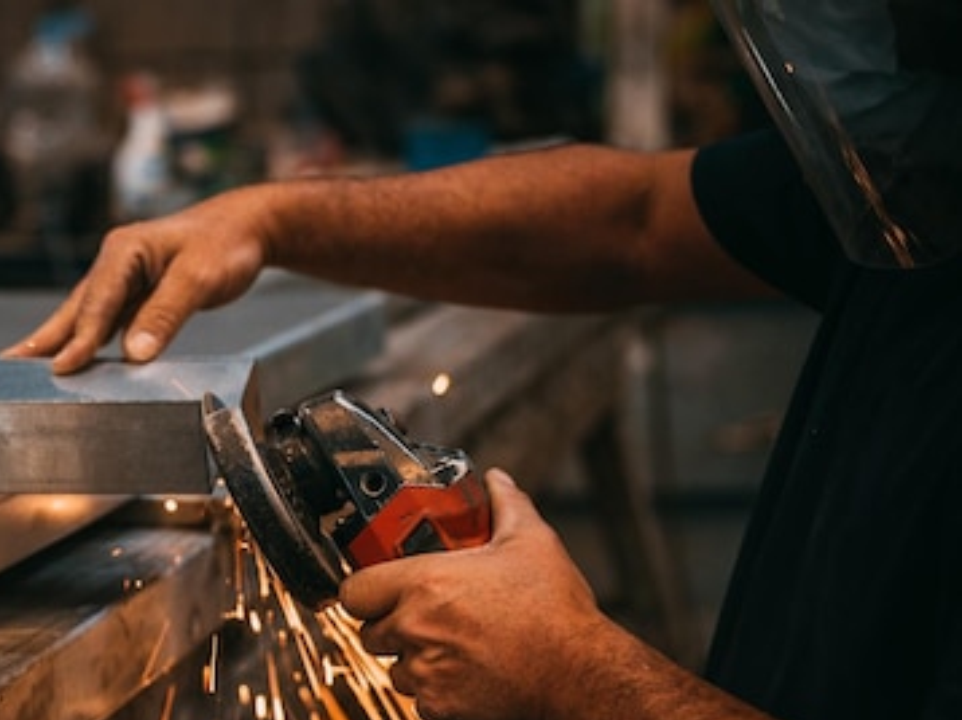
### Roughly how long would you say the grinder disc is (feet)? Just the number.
0.4

